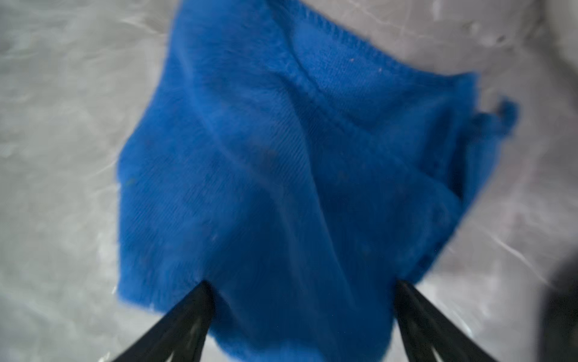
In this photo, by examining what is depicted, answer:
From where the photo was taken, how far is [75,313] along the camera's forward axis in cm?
12.5

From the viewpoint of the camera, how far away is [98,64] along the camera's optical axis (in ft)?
0.312

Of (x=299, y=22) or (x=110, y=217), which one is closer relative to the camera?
(x=299, y=22)

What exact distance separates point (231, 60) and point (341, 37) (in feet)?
0.162

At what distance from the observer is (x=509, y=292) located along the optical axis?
0.367 feet

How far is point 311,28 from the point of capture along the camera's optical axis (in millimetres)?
88

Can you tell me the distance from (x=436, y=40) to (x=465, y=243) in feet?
0.311

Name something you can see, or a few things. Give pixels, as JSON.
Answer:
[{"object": "blue cloth", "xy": [282, 157]}]

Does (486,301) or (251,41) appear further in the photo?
(486,301)

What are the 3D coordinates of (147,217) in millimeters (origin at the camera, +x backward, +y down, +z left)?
(-101, 19, 75)

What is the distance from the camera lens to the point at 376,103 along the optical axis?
0.094 meters

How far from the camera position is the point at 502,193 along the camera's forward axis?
0.331ft

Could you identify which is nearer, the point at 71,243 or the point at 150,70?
the point at 150,70

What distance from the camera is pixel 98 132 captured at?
102 millimetres

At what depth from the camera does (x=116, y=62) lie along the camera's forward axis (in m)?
0.095

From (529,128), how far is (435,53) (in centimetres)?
5.6

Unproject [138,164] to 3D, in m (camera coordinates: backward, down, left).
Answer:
(-0.099, -0.006, 0.078)
